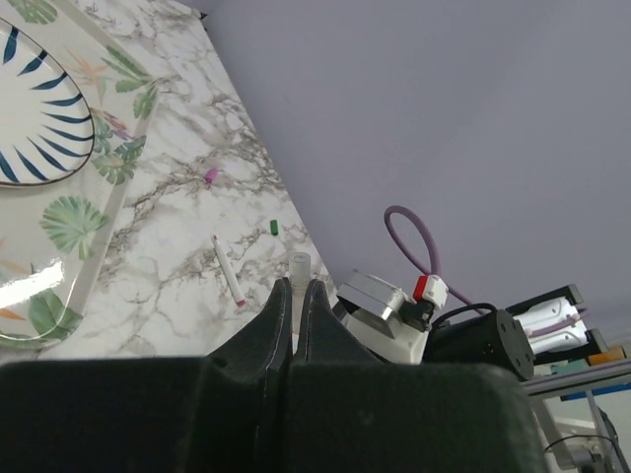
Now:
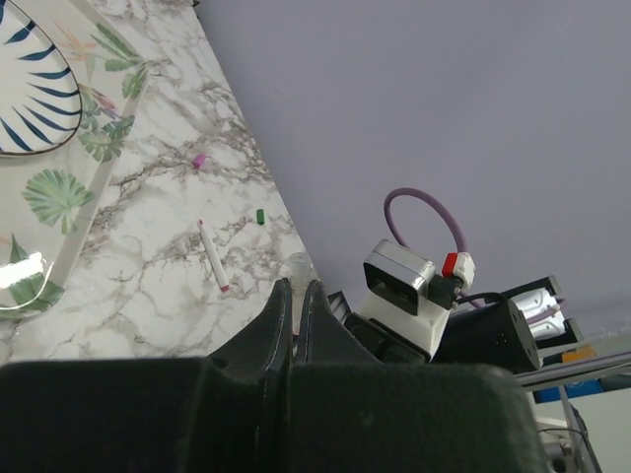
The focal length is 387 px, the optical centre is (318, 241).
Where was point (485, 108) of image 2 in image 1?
[499, 109]
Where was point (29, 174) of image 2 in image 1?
[45, 203]
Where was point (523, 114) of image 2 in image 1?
[538, 113]
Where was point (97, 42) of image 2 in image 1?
[107, 65]
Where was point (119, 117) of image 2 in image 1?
[131, 138]
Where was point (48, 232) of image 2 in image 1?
[66, 258]
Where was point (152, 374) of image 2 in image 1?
on the gripper
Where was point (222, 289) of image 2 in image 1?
[238, 303]
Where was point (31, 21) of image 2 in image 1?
[42, 50]
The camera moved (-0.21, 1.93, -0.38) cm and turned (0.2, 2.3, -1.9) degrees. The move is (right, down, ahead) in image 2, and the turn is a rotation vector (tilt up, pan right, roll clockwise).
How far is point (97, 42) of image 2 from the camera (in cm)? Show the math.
Same point in image 1: (107, 65)
Lens distortion: small
With the camera's turn undone = (107, 65) rotated by (-0.2, -2.3, 1.9) degrees = (93, 55)
Disparity in y = 55 − 42 = 13 px
Pixels from centre = 55 − 241 = -186 px
Depth = (focal length × move down − pixels from centre × move ahead) ÷ disparity = (387 × 1.93 − (-186) × (-0.38)) ÷ 13 = (746.91 − 70.68) ÷ 13 = 676.23 ÷ 13 = 52.0 cm
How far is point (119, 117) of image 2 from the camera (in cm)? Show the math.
Same point in image 1: (131, 138)
Lens distortion: small
With the camera's turn undone = (131, 138) rotated by (-0.2, -2.3, 1.9) degrees = (115, 131)
Disparity in y = 131 − 117 = 14 px
Pixels from centre = 131 − 241 = -110 px
Depth = (focal length × move down − pixels from centre × move ahead) ÷ disparity = (387 × 1.93 − (-110) × (-0.38)) ÷ 14 = (746.91 − 41.8) ÷ 14 = 705.11 ÷ 14 = 50.4 cm
